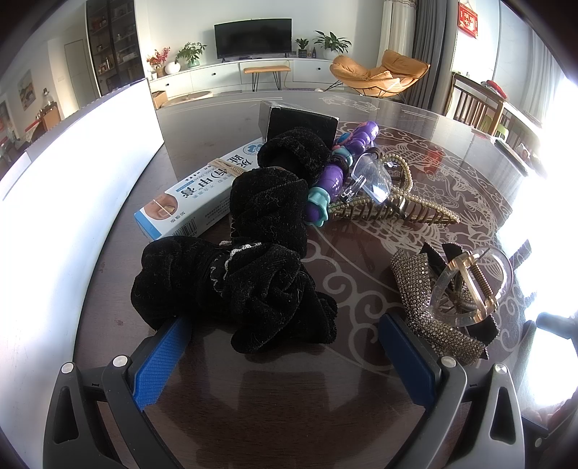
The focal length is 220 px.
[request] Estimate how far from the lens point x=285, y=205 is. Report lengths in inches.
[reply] 4.3in
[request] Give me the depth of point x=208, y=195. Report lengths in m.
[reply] 0.143m
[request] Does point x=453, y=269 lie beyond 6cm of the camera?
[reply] Yes
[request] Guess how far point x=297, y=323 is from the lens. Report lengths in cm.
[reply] 9.1cm
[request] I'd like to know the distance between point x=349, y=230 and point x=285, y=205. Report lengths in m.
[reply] 0.067m
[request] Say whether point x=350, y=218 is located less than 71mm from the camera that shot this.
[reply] No
